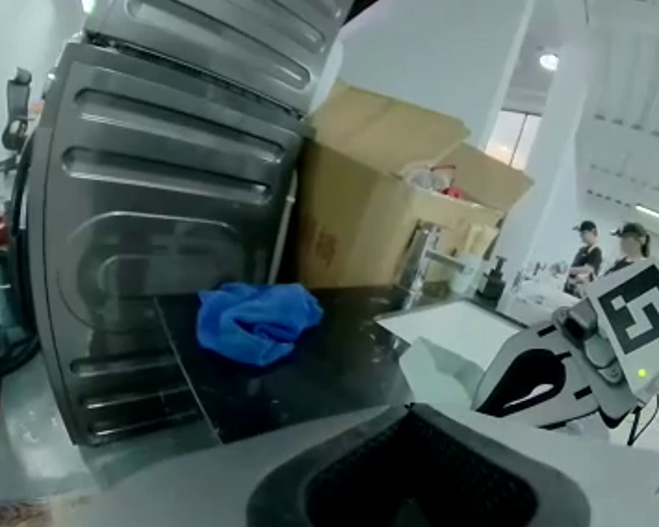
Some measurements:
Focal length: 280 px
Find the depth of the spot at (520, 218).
Around 62.4 inches
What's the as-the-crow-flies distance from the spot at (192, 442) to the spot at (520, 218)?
Around 79.4 inches
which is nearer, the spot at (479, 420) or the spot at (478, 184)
The spot at (479, 420)
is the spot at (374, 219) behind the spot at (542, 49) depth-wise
Nope
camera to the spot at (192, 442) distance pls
Around 7.0 inches
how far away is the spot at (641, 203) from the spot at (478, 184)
Around 181.0 inches
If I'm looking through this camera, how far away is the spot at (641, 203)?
Around 102.5 inches
